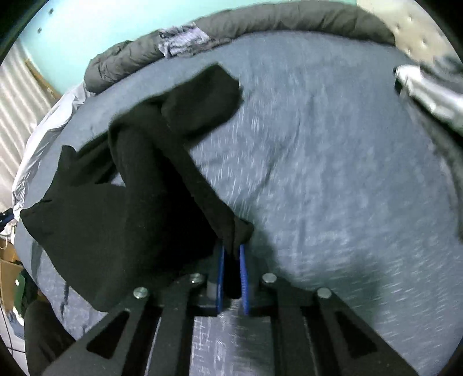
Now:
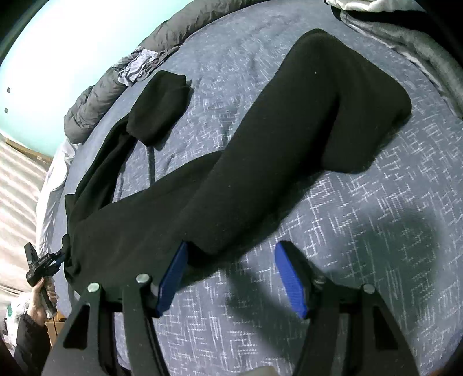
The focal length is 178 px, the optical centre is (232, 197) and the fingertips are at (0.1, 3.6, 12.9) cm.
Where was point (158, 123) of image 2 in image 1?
[201, 122]
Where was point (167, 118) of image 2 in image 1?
[211, 119]
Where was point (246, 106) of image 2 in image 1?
[297, 148]
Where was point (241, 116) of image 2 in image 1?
[289, 159]
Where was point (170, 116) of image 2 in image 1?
[214, 118]
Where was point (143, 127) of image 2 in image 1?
[182, 118]
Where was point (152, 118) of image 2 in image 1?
[195, 113]
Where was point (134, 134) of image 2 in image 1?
[170, 122]
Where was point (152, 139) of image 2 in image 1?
[187, 135]
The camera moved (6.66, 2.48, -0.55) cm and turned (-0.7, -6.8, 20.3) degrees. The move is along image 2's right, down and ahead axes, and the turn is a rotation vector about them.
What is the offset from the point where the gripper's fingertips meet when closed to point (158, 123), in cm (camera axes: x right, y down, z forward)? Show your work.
In image 1: (201, 122)
Lens distortion: too large to triangulate
Depth ≈ 26.4 cm
Right of the camera ≈ -12.5 cm
Down from the camera ≈ -12.4 cm
From the fingertips = (right, down, depth) - fingertips = (-12.5, -12.4, 26.4) - (0.1, 3.6, 12.9) = (-12.6, -16.0, 13.5) cm
Between the fingers? no
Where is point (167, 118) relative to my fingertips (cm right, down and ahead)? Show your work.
In image 1: (211, 119)
Lens distortion: too large to triangulate
Depth ≈ 26.6 cm
Right of the camera ≈ -11.1 cm
Down from the camera ≈ -13.4 cm
From the fingertips = (right, down, depth) - fingertips = (-11.1, -13.4, 26.6) - (0.1, 3.6, 12.9) = (-11.2, -17.0, 13.7) cm
Between the fingers? no
